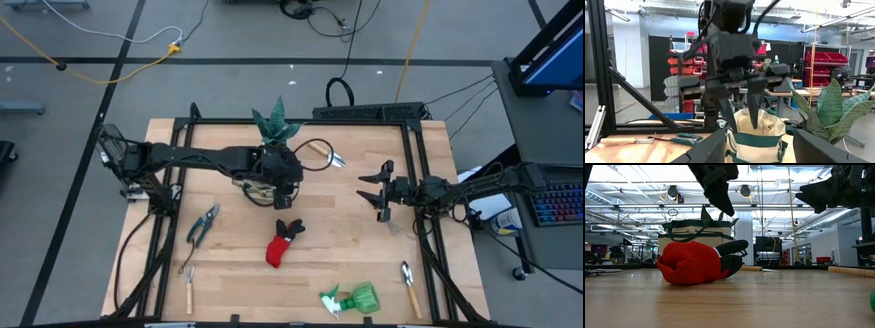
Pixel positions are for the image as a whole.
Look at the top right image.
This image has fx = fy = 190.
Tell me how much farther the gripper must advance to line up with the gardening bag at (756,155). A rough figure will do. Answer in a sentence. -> The forward offset of the gardening bag at (756,155) from the gripper's fingertips along the gripper's pointing direction is 17 centimetres.
